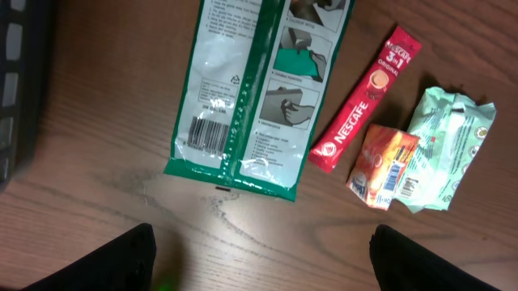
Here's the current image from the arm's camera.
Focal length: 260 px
(1) Is the green packet at pixel x=452, y=122 inside a full-height crop that spans from the image's left edge to the gripper?
Solution: No.
(2) If the goal is to get the green packet at pixel x=452, y=122 nearer the photo's vertical midline, should I tap its left or right side?
Solution: Right.
